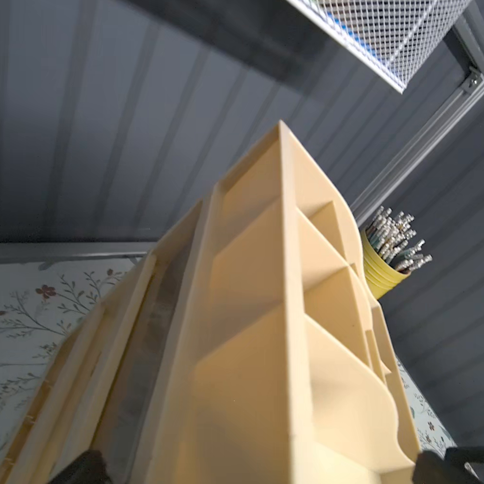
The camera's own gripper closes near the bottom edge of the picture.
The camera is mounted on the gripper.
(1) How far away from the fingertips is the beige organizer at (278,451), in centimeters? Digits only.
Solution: 3.1
